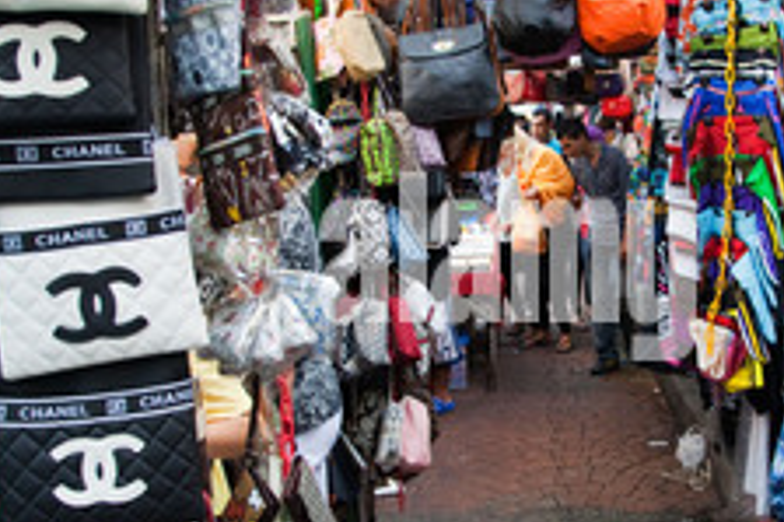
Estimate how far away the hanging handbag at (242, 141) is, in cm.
261.5
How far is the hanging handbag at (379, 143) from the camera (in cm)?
439.8
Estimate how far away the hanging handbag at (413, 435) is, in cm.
454.3
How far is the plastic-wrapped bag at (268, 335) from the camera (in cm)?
274.6
